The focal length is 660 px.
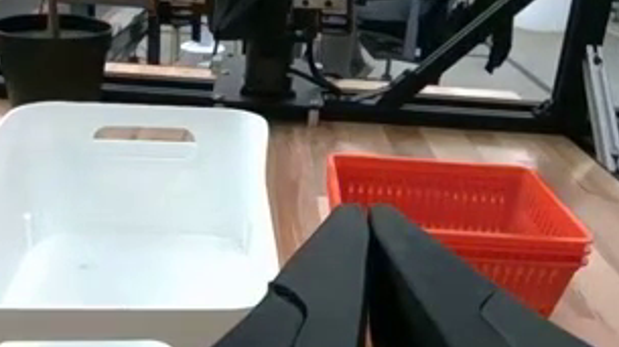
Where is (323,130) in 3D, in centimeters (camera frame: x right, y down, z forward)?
(1.6, -4.8, 73.0)

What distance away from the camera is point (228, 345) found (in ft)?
0.207

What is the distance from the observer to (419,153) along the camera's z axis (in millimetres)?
696

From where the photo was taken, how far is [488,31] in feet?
2.401

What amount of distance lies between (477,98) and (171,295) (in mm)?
546

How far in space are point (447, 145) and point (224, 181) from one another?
341 mm

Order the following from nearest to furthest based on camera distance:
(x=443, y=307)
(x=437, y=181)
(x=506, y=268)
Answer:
(x=443, y=307) < (x=506, y=268) < (x=437, y=181)

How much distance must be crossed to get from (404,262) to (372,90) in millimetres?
719

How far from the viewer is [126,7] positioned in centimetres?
174.4

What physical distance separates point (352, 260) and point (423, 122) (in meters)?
0.710

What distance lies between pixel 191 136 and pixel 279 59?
312mm

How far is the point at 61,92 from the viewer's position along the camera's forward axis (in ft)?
2.130

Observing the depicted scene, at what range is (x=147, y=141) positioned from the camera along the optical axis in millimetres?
448

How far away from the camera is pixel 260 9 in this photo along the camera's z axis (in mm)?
691

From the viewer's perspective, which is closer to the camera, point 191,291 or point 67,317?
point 67,317

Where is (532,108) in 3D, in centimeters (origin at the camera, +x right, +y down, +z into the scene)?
(27.7, -8.1, 80.9)

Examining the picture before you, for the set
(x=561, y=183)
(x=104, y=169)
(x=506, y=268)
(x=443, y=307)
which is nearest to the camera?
(x=443, y=307)

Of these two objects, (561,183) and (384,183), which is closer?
(384,183)

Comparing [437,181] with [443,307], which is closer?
[443,307]

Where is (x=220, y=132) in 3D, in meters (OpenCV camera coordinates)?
(-0.061, -0.028, 0.450)

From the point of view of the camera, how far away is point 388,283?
85 millimetres

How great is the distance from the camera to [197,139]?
0.450 m

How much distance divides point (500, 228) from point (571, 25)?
0.364 m
